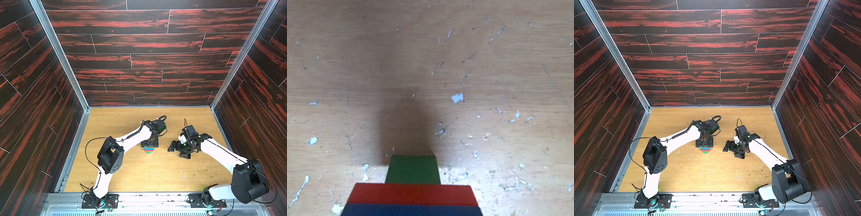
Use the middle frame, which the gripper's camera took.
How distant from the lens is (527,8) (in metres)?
0.148

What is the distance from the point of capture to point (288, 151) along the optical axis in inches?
5.96

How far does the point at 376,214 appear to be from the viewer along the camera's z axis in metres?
0.091

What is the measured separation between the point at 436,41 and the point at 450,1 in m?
0.021

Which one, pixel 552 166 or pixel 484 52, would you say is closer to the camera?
pixel 484 52

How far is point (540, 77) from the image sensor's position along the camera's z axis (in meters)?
0.157

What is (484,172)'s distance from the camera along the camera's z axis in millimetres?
167

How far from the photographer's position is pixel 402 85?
15.0 centimetres

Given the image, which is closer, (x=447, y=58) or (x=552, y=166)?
(x=447, y=58)

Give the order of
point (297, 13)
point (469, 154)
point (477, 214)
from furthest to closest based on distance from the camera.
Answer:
point (469, 154) > point (297, 13) > point (477, 214)

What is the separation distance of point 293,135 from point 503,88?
0.460ft

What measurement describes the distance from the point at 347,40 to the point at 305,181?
0.098 metres

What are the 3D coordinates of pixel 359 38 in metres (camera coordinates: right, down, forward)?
(-0.043, -0.038, 0.142)

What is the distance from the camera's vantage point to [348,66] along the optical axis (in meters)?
0.144

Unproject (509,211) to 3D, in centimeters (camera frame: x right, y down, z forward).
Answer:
(5.7, 7.1, 17.6)

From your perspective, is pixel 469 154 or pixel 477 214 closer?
pixel 477 214

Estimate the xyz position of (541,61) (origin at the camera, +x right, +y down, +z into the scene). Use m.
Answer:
(0.065, -0.025, 0.155)

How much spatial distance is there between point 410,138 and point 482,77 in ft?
0.193

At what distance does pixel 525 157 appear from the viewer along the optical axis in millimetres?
168

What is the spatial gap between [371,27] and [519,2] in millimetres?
85

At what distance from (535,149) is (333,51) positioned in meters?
0.144

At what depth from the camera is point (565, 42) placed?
0.504 feet

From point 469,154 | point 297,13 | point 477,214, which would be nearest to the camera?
point 477,214
